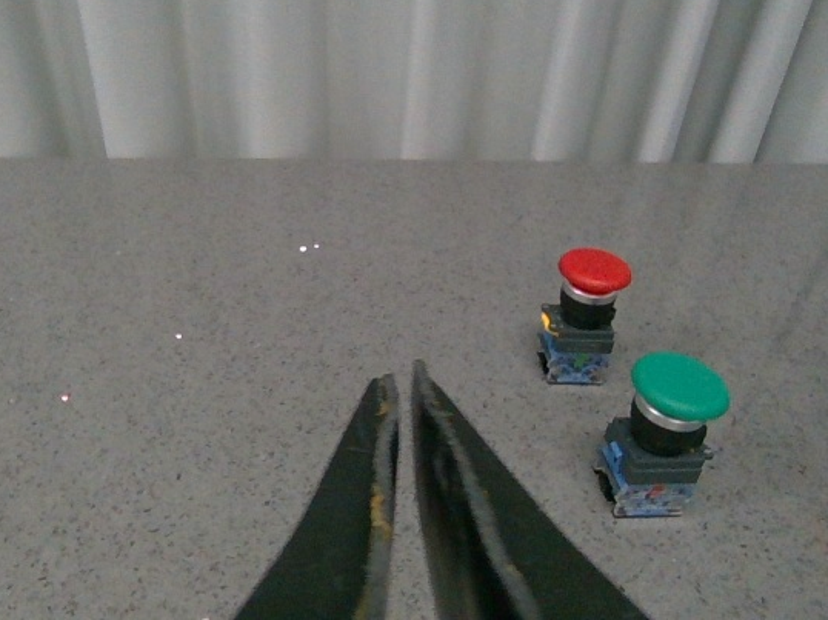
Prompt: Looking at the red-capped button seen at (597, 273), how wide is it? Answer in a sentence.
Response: The physical width of the red-capped button seen at (597, 273) comes out to 37 mm.

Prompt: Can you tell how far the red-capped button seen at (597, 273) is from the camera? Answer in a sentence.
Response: The distance from the camera to the red-capped button seen at (597, 273) is 328 mm.

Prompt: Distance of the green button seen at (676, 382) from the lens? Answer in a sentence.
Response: From where the picture was taken, the green button seen at (676, 382) is about 256 mm away.

